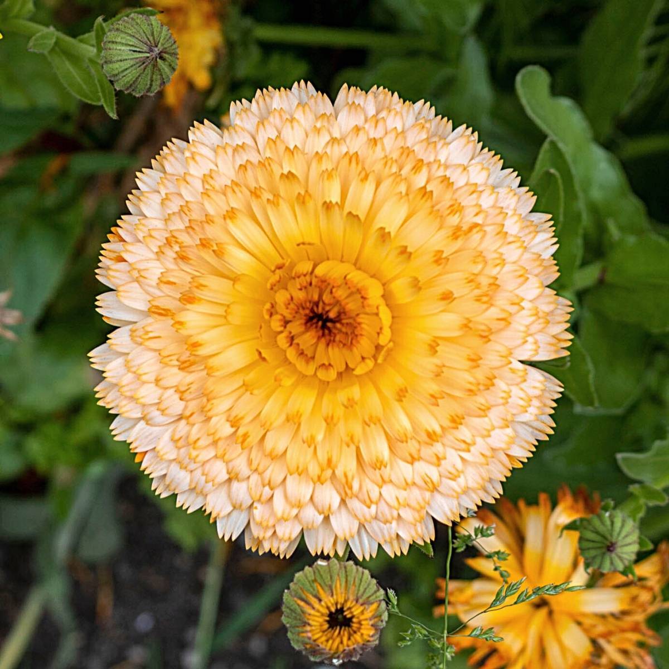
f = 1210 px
estimated depth of the thin green stem located at (340, 38) ... 239 mm.
the yellow center disc florets located at (329, 318) real width ... 17 mm.
the small green bud located at (139, 54) width ... 11 mm.
grip width for the thin green stem located at (340, 38) ... 4 mm.
